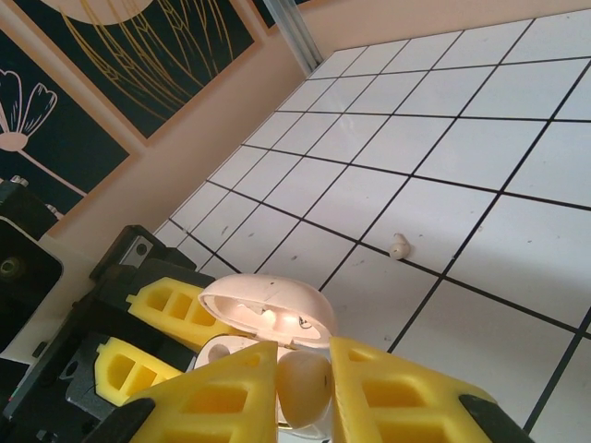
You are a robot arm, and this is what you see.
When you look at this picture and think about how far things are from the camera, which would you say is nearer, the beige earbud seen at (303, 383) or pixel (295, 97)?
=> The beige earbud seen at (303, 383) is the nearer one.
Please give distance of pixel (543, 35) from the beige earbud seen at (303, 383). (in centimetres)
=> Just about 54.4 centimetres.
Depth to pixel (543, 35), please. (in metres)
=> Depth: 0.446 metres.
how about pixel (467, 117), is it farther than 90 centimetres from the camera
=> No.
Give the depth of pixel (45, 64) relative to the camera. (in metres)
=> Pixel (45, 64) sits about 0.575 metres away.
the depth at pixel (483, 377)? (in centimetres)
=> Approximately 24.4 centimetres.
